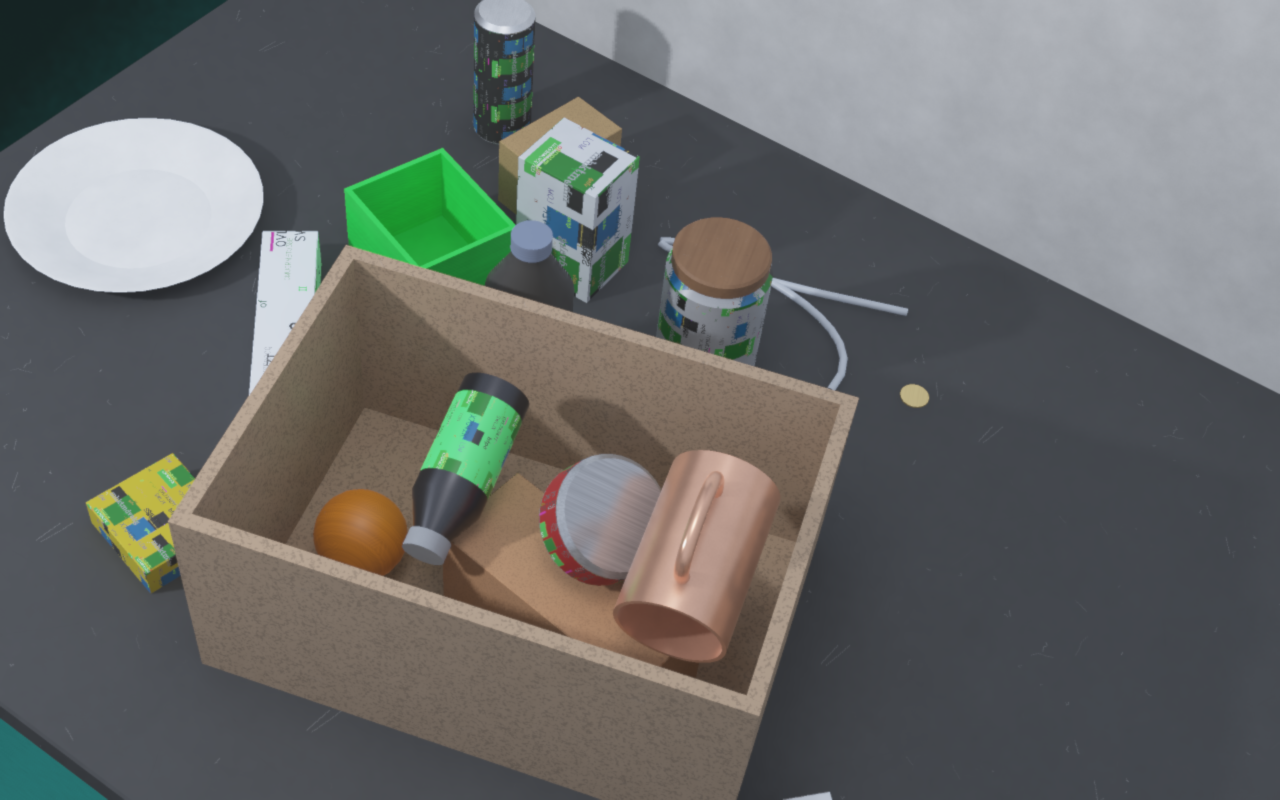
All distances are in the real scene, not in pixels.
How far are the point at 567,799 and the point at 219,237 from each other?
586 millimetres

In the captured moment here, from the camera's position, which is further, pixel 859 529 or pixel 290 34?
pixel 290 34

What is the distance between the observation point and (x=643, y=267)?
141.1cm

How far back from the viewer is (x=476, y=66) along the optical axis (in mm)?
1440

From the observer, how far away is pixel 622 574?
106.9 centimetres

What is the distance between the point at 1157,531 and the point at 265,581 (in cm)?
69.0

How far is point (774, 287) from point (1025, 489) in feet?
0.915

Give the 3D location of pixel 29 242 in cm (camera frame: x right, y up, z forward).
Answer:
(-50.6, 13.0, 134.5)

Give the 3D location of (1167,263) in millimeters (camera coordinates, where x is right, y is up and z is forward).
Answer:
(442, 114, 1360)

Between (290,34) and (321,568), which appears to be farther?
(290,34)

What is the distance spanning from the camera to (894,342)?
1.379m

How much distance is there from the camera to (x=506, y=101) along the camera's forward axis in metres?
1.452

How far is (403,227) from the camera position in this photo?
140.6 centimetres

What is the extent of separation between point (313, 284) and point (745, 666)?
0.467 meters

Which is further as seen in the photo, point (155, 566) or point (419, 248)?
point (419, 248)

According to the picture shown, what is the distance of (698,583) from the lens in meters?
1.005

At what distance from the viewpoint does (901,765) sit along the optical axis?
112.4 centimetres
